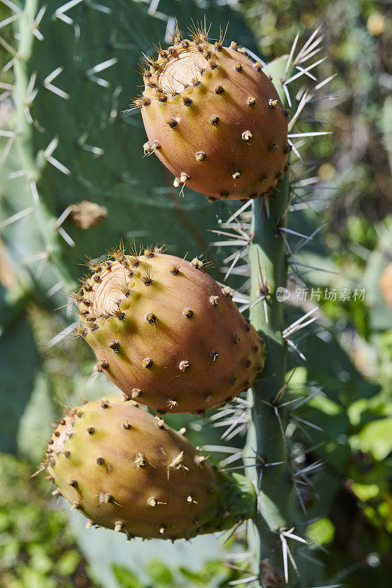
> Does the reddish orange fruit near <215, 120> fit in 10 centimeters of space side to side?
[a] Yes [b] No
[a] Yes
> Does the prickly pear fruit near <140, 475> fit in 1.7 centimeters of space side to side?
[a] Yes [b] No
[b] No
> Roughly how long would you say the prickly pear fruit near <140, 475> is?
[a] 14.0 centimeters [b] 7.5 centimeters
[b] 7.5 centimeters
